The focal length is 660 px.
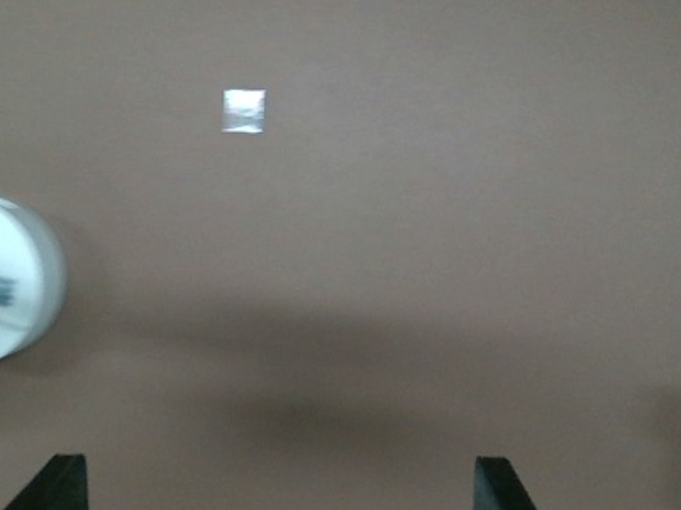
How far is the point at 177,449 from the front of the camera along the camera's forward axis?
472 mm

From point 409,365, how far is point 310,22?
0.248 metres

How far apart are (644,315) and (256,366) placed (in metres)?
0.273

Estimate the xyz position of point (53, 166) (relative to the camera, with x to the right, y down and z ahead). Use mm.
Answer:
(-203, -63, 456)

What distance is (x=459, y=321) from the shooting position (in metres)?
0.463

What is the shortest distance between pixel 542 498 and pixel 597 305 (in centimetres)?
14.1

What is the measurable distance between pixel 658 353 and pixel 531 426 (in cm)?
10.2

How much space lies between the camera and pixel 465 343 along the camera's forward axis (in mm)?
464

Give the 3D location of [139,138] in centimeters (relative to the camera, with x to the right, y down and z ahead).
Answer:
(-14.1, -8.2, 45.3)

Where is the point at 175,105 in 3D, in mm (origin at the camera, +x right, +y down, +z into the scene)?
(-116, -104, 451)

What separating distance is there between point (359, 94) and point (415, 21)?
0.063 meters

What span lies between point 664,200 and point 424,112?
176mm

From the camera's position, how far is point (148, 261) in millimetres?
461

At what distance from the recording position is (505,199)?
455 mm

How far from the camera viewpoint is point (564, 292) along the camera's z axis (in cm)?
46.0

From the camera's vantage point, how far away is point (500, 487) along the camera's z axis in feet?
0.445

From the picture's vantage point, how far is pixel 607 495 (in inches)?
18.59

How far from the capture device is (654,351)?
464 millimetres
